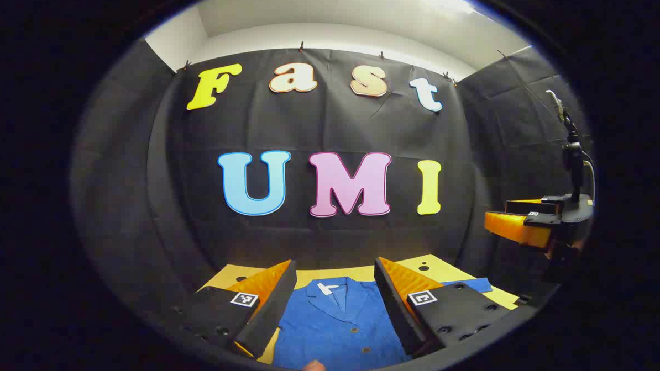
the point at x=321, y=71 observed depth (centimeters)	73.8
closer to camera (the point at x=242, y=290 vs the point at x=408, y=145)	point at x=242, y=290
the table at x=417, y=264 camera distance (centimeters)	72.4
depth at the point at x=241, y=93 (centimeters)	71.3
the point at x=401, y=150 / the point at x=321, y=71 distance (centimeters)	62.0
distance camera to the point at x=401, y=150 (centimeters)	77.6
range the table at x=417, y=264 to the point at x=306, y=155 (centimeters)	80.1
